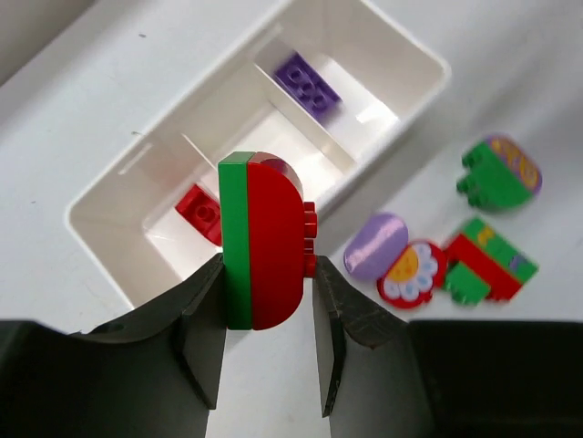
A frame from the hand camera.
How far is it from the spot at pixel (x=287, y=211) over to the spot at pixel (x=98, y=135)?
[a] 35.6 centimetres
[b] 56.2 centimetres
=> a
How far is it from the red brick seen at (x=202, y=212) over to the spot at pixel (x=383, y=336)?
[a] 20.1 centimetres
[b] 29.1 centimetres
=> b
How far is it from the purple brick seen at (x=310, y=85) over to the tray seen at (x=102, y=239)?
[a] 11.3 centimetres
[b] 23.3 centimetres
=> b
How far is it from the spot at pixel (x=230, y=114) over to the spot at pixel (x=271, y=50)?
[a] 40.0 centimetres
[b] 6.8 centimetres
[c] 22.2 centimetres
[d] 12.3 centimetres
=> b
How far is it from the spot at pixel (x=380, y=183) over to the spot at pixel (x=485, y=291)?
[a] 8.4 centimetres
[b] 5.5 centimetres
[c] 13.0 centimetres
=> c
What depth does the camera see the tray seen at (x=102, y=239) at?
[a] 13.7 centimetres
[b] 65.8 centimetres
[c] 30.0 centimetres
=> c
